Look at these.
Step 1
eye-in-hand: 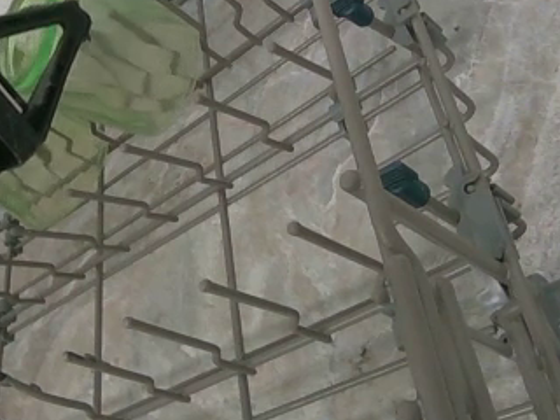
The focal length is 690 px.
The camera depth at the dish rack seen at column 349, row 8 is 25.7 cm.
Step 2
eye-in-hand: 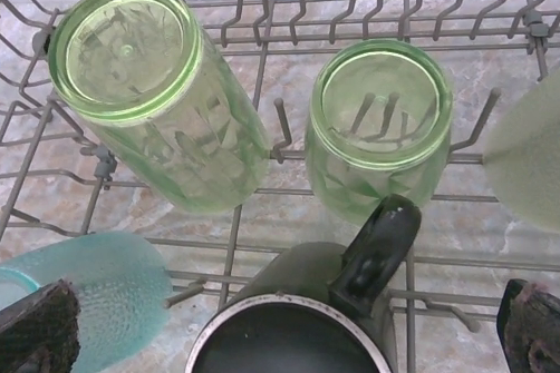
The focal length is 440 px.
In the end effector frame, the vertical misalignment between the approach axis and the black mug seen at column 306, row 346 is 5.9 cm down.
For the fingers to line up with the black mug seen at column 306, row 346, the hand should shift 0.8 cm to the right.
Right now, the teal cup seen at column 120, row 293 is 15.0 cm from the gripper tips.
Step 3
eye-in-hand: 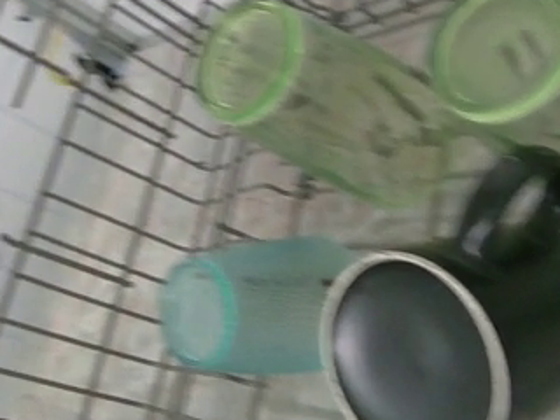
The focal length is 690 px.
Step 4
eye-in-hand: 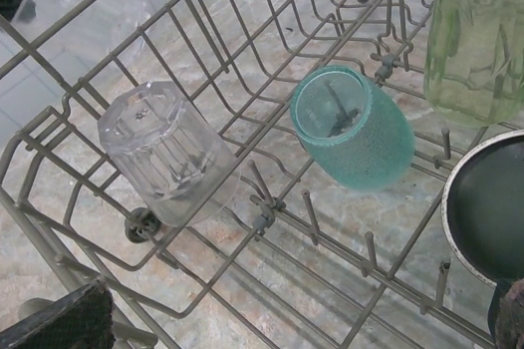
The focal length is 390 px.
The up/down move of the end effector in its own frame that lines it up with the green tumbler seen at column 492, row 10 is 5.3 cm up.
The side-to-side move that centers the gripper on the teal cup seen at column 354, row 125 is 3.4 cm to the right.
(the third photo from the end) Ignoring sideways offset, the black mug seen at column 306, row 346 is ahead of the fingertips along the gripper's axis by 3.8 cm.
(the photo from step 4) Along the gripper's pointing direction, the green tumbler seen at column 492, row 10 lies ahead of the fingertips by 16.8 cm.
